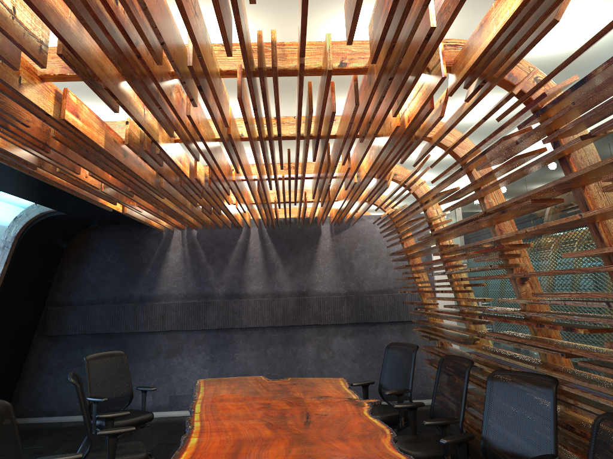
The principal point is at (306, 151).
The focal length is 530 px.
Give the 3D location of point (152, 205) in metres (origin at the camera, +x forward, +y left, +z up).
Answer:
(6.81, 2.00, -0.71)

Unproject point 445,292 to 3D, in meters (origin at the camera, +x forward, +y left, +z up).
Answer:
(5.42, -1.44, -1.46)

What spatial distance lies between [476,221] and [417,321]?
3597 mm

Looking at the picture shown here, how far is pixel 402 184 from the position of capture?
5.45 m

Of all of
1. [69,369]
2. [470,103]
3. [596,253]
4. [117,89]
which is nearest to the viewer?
[596,253]

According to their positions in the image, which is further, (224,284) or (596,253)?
(224,284)

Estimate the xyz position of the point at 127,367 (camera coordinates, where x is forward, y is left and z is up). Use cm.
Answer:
(632, 215, -261)

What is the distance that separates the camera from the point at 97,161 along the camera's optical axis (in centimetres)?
434

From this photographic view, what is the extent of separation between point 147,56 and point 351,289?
7100mm

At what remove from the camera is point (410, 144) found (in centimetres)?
413

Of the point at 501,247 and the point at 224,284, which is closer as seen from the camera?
the point at 501,247

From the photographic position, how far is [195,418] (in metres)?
4.51

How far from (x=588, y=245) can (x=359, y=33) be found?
3.00 m

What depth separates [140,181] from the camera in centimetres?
508

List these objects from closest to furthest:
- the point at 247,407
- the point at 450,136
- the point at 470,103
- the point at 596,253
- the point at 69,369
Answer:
the point at 596,253, the point at 470,103, the point at 450,136, the point at 247,407, the point at 69,369

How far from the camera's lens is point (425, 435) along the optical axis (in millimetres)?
4581

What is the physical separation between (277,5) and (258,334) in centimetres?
670

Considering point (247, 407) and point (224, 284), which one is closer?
point (247, 407)

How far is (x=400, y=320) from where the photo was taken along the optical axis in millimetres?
8747

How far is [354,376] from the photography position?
8521 millimetres

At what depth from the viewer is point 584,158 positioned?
9.74ft

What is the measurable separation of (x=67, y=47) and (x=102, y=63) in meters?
0.38

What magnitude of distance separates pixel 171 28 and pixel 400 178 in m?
4.05
